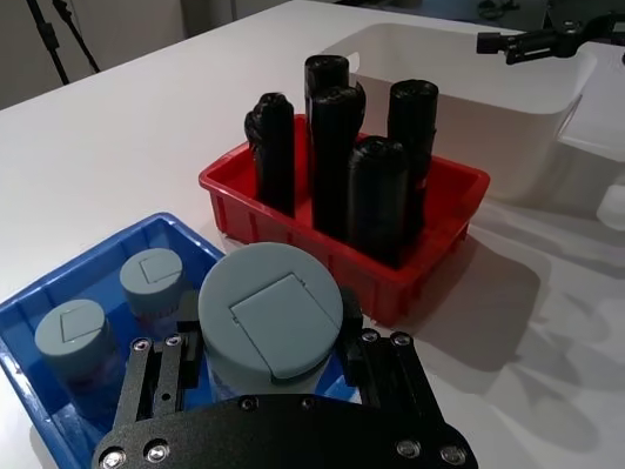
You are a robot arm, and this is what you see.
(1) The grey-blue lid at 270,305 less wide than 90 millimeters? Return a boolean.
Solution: True
